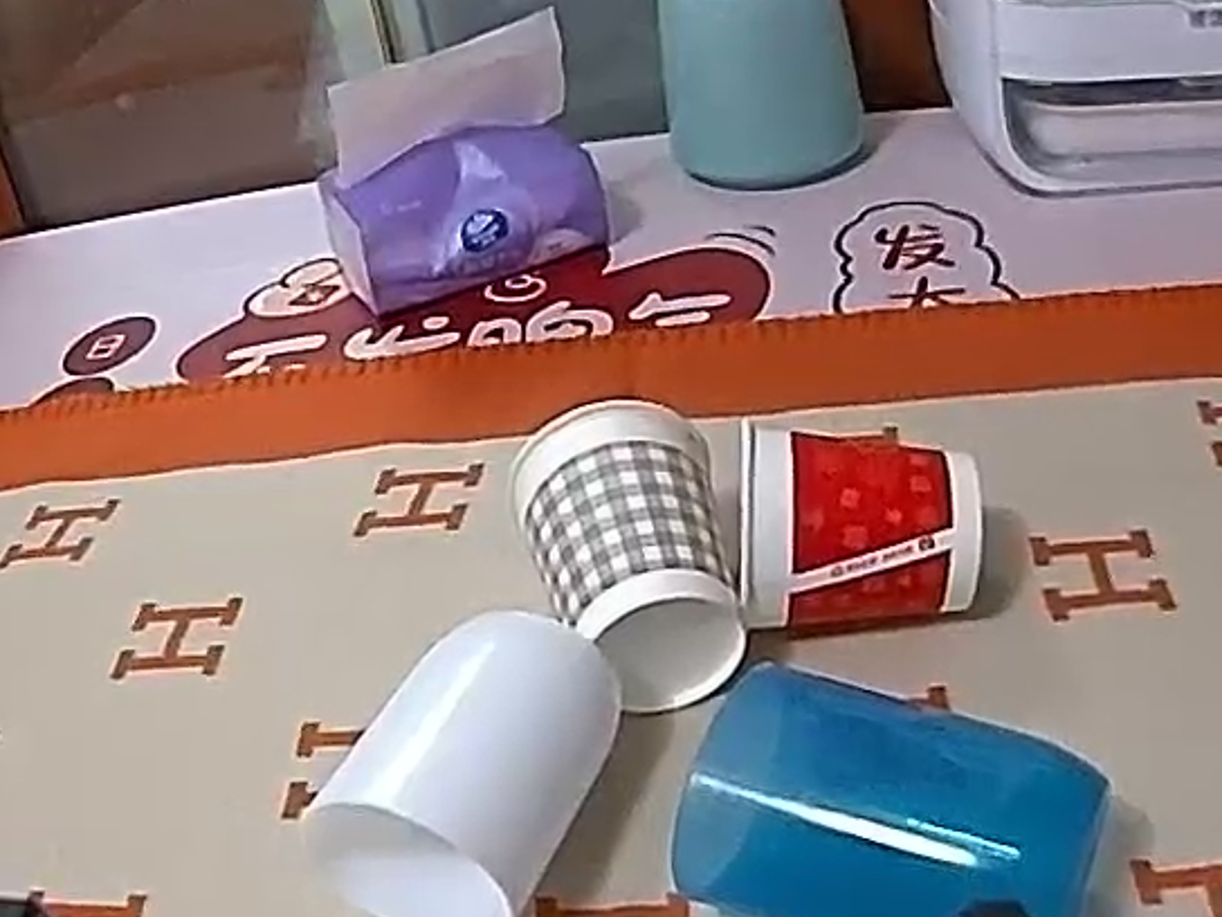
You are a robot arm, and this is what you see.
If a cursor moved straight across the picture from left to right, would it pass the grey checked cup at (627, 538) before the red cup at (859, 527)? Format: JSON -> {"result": "yes"}
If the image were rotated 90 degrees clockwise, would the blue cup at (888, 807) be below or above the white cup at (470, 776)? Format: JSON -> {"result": "below"}
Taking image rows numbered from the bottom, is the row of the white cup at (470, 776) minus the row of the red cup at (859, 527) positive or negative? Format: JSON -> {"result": "negative"}
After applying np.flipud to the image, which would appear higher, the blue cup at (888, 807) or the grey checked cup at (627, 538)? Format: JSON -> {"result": "the blue cup"}
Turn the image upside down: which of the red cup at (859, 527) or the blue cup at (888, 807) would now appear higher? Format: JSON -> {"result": "the blue cup"}
